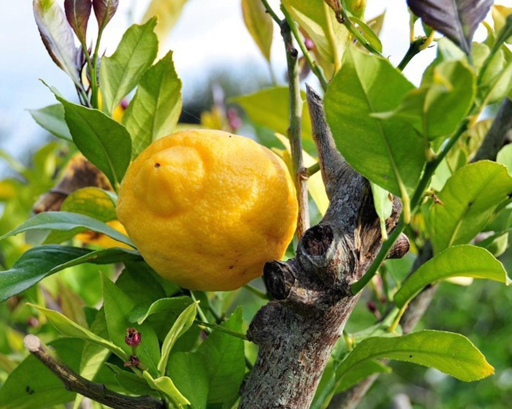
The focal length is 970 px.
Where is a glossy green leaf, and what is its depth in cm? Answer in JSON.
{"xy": [423, 354], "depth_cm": 49.4}
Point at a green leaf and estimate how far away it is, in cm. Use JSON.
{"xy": [368, 133], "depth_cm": 41.5}
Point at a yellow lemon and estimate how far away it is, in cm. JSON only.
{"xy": [208, 208], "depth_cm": 46.2}
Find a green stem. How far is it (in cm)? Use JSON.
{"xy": [413, 208], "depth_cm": 43.4}
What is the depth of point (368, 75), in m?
0.39
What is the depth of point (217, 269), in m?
0.47
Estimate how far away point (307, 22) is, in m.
0.50
